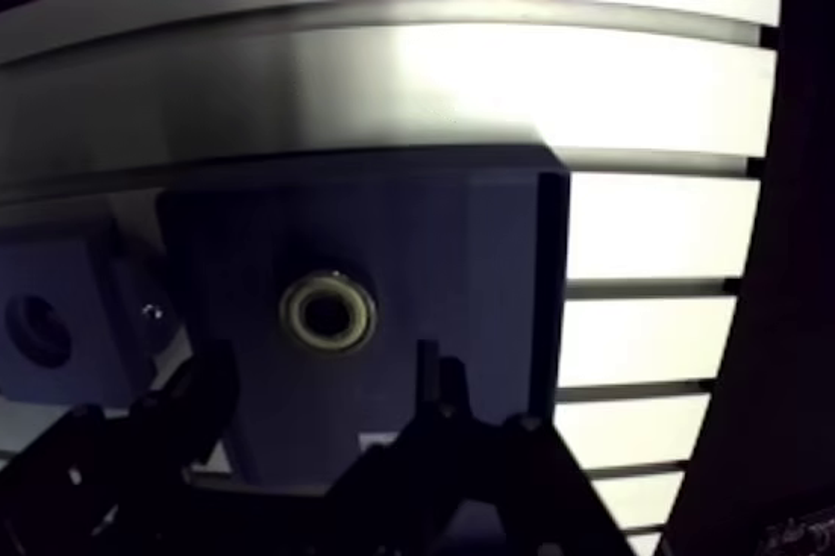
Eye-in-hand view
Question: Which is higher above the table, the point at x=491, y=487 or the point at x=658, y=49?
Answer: The point at x=491, y=487.

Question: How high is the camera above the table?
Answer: Approx. 188 millimetres.

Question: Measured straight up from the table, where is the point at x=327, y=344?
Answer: Approx. 17 millimetres.

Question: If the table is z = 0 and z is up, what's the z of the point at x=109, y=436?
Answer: Approx. 98 millimetres.

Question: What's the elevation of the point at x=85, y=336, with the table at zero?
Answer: Approx. 25 millimetres.

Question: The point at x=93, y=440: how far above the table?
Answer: Approx. 102 millimetres.

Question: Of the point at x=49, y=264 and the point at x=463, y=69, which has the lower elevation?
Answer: The point at x=463, y=69.

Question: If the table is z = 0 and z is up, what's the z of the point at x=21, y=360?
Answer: Approx. 25 millimetres.

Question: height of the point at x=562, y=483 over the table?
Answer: Approx. 114 millimetres.

